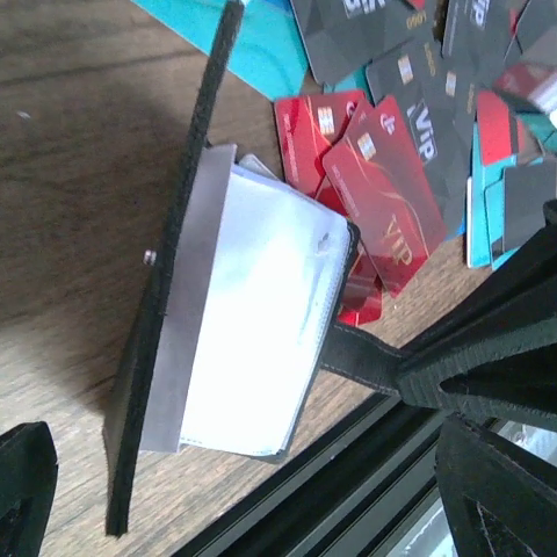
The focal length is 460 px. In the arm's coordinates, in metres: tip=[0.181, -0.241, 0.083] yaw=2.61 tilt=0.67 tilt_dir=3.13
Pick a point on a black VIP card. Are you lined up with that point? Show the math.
Black VIP card: pixel (346, 34)
Spot straight below the gripper: (178, 401)
Gap right in the image ≈ 0.103 m
Gap up in the image ≈ 0.129 m
Image right, in the arm's axes = (cos(yaw), sin(yaw)) = (cos(2.61), sin(2.61)) = (-0.862, 0.507)
Image up, in the arm's axes = (-sin(yaw), cos(yaw)) = (-0.507, -0.862)
Move = gap right × image right + gap up × image up = 0.103 × (-0.862, 0.507) + 0.129 × (-0.507, -0.862) = (-0.154, -0.059) m
Target = tip + move = (0.181, -0.241) + (-0.154, -0.059) = (0.027, -0.300) m
Distance to move = √((-0.154)² + (-0.059)²) = 0.165 m
Lined up (within 0.02 m)? 0.165 ≥ 0.02, so no
